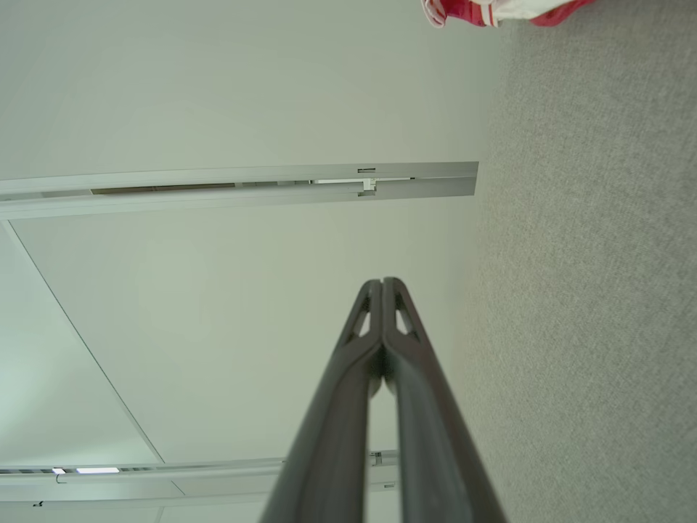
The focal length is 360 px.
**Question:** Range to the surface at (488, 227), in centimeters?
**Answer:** I'd estimate 35.5 cm.

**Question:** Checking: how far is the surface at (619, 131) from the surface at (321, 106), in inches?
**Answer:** Around 21.8 in, point to point.

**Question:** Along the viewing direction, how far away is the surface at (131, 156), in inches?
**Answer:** Somewhere near 27.6 in.

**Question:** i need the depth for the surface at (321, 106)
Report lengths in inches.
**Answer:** 25.3 in, roughly.

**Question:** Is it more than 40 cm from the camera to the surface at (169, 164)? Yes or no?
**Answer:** Yes

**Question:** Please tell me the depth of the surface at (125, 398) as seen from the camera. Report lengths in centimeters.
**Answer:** Looks like 111.3 cm.

